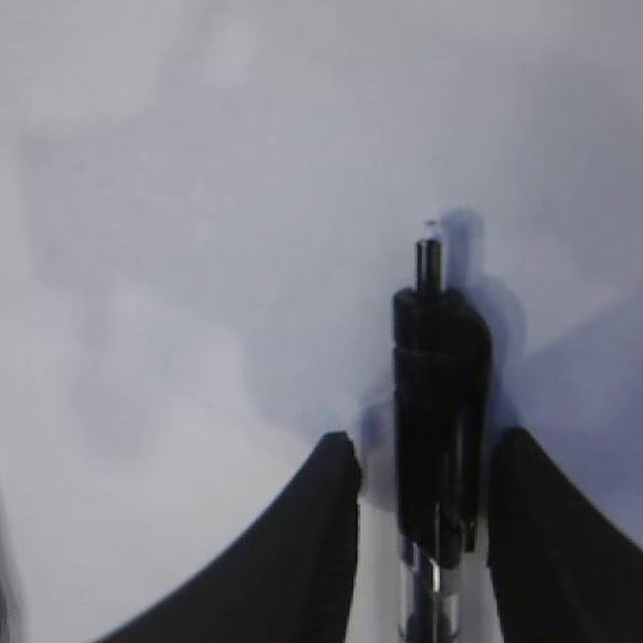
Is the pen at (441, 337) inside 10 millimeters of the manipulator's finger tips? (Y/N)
N.
